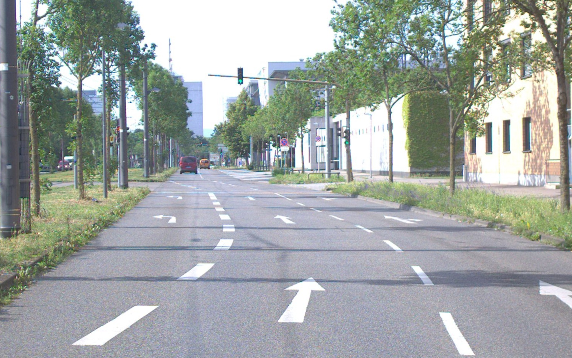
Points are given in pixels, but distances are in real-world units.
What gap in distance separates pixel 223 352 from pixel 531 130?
167 ft

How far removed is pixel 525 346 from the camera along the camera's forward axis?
11.4 metres

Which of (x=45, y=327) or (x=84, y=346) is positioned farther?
(x=45, y=327)

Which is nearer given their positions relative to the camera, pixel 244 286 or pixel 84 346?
pixel 84 346

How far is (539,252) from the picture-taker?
23301 millimetres

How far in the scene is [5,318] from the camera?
1294 centimetres

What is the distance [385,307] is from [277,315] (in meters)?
1.53

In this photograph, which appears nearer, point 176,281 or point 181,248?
point 176,281

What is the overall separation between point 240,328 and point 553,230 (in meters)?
15.2

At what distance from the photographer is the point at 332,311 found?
45.5 feet

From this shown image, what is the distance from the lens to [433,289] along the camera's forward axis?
16.4 meters

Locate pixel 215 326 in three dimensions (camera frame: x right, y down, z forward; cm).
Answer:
(-66, 139, 1247)

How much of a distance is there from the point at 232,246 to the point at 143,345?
12.9m

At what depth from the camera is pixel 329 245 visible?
24837mm

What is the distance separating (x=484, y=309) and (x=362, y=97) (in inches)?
2227

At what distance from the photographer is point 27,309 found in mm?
13741

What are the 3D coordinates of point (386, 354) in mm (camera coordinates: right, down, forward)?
(822, 1431, 10847)

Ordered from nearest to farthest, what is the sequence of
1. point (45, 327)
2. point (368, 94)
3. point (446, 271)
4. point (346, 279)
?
point (45, 327), point (346, 279), point (446, 271), point (368, 94)

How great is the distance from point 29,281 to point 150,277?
7.27ft

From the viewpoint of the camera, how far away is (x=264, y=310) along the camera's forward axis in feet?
45.8

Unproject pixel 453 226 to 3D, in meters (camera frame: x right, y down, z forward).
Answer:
(4.07, 1.14, 32.09)

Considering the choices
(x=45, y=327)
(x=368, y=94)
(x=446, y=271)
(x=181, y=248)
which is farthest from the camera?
(x=368, y=94)

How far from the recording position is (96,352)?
10749mm
